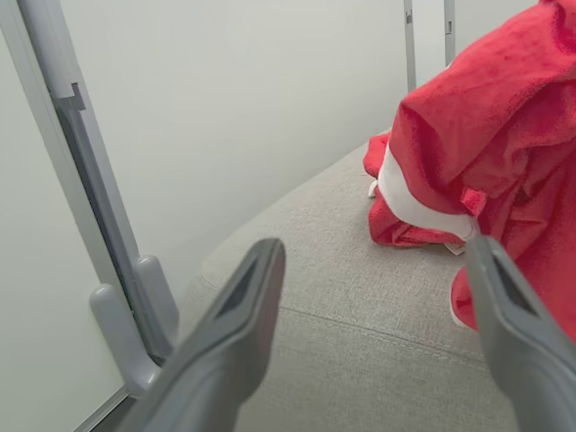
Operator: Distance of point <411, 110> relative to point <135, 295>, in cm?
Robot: About 65.4 cm.
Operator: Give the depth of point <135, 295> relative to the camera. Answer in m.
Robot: About 0.773 m.
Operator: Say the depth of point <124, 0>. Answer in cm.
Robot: 68.9 cm.
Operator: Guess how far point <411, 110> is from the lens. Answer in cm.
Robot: 20.4 cm from the camera.
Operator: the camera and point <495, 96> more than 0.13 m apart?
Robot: Yes.
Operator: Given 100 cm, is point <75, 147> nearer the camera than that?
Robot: Yes.
